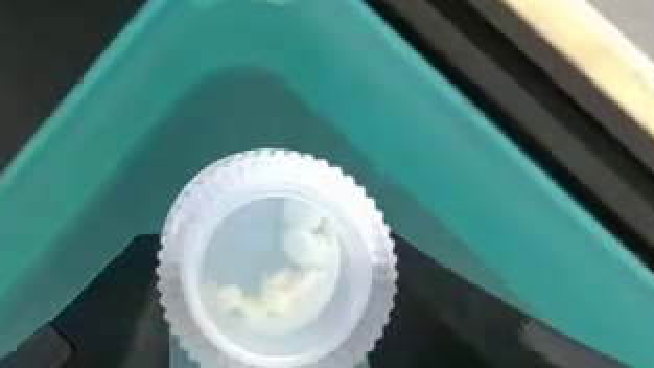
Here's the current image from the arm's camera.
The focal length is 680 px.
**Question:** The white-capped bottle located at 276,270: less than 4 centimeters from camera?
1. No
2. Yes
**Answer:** 1. No

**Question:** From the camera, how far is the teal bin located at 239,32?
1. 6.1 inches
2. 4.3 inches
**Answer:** 1. 6.1 inches

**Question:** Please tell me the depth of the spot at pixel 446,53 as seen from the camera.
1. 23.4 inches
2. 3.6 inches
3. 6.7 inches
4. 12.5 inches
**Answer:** 3. 6.7 inches

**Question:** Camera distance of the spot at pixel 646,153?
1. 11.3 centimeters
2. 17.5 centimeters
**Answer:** 2. 17.5 centimeters

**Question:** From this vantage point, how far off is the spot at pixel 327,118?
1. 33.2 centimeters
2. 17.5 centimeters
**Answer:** 2. 17.5 centimeters

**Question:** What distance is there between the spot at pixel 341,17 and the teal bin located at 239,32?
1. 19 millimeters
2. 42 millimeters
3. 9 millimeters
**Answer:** 2. 42 millimeters

